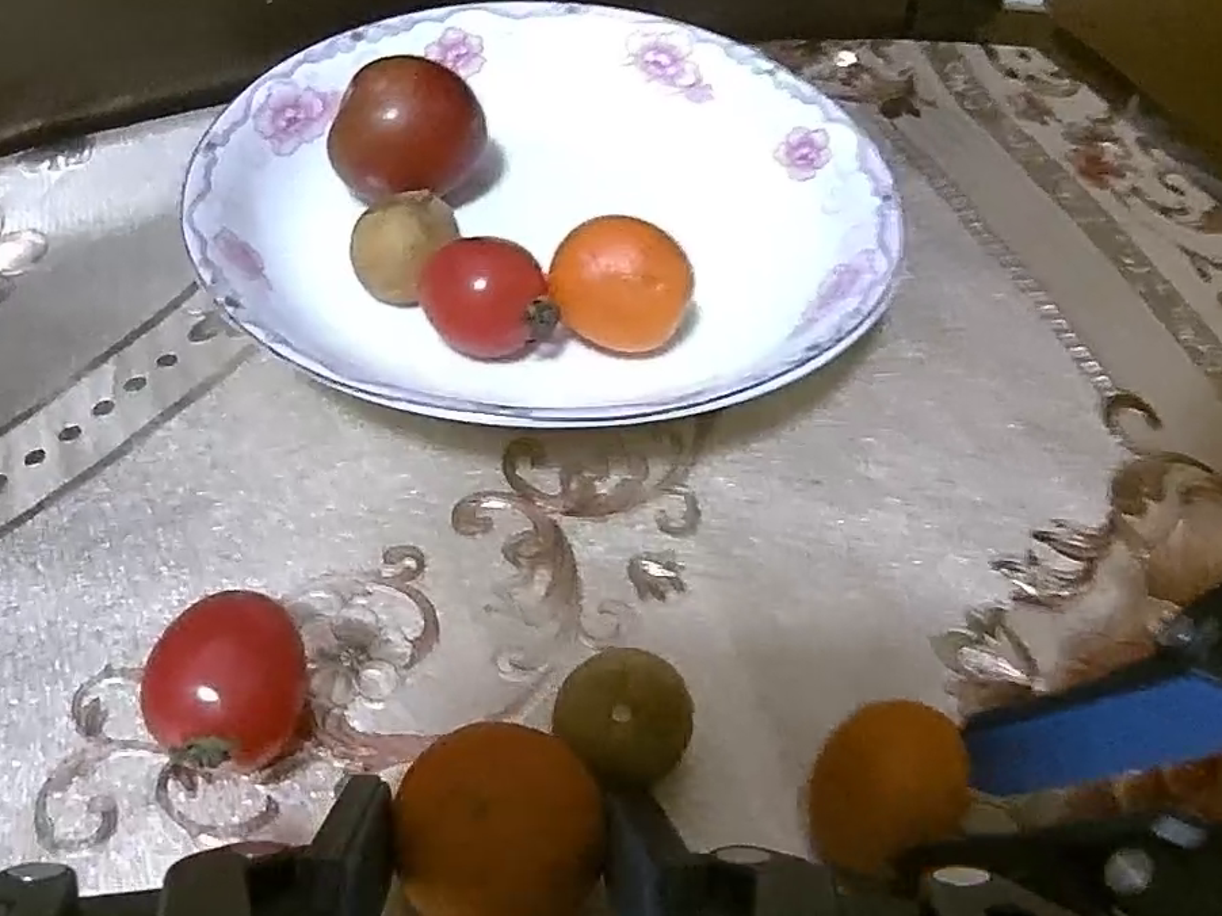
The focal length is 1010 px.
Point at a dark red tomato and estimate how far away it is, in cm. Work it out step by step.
Location: (229, 665)
Edges: (141, 680), (306, 680)
Size in pixels = 306 - 141 = 165 px
True size ≈ 2.9 cm
Depth = focal length * true size / size in pixels = 1010 * 2.9 / 165 = 17.8 cm
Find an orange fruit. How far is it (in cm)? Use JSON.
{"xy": [500, 829], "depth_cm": 13.7}
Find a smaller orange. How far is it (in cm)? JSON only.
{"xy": [892, 775], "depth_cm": 15.3}
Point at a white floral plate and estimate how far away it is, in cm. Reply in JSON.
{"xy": [613, 114], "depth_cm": 28.5}
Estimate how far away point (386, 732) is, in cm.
18.8
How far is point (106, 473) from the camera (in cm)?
22.1
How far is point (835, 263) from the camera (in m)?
0.232
